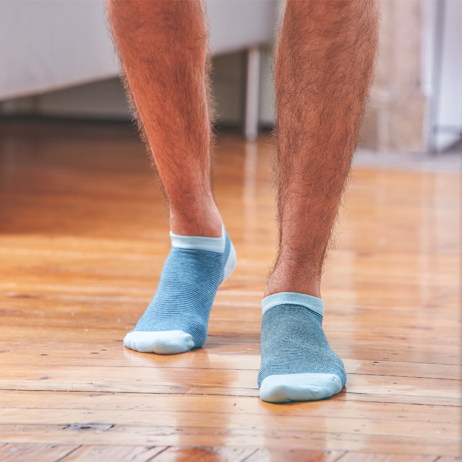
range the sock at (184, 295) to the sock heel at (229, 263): 4.9 inches
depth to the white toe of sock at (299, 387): 38.4 inches
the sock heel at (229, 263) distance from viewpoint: 50.0 inches
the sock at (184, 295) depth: 45.9 inches
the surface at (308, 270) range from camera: 41.6 inches
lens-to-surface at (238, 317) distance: 50.7 inches
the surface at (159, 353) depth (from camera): 43.4 inches
